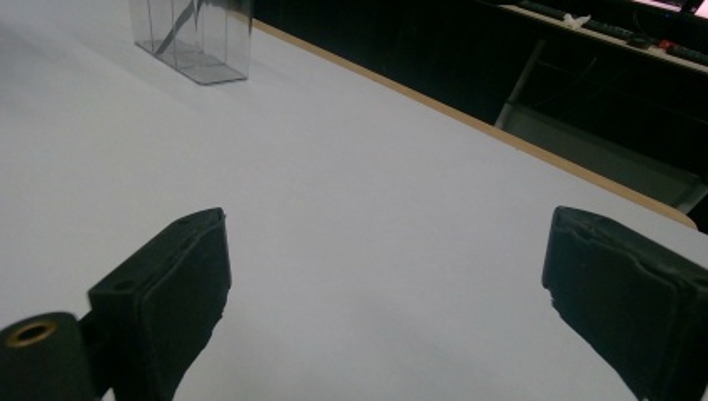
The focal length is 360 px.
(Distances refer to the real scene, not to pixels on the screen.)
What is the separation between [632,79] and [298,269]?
65.98 inches

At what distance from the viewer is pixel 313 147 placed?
30.4 centimetres

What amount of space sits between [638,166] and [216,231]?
1830mm

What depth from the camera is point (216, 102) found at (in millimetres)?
327

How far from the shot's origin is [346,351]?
0.163m

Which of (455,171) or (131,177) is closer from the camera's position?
(131,177)

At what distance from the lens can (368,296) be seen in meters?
0.191

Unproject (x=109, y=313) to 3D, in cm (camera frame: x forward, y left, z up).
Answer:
(5.9, 4.0, -1.8)

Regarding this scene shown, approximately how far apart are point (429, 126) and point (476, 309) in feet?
0.812

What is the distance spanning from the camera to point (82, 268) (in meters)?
0.165

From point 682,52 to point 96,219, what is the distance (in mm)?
1546

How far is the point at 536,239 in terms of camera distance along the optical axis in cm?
26.9

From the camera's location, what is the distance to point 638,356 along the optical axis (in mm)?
66

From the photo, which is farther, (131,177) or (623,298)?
(131,177)

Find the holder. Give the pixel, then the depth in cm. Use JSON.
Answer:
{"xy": [192, 34], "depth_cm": 32.5}

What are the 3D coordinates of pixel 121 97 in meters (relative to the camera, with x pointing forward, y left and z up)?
(0.296, 0.190, 0.084)

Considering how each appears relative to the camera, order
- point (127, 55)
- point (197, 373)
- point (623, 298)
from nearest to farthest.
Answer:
point (623, 298), point (197, 373), point (127, 55)

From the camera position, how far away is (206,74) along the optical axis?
0.350m
